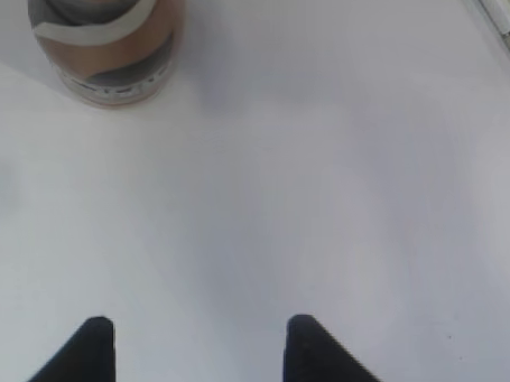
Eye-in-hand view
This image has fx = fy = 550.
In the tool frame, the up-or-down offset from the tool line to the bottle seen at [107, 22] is 66 mm up.
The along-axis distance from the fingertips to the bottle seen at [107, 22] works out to 75 mm.
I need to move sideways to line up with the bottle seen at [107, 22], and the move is 28 mm to the left.
